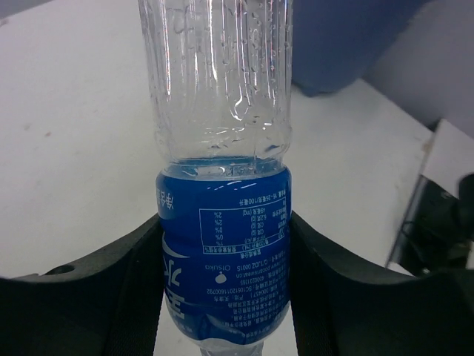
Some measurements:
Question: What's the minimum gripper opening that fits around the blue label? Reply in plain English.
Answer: The estimated width of the blue label is 1.9 inches.

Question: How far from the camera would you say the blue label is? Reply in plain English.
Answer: Measured from the camera, the blue label is 3.9 inches away.

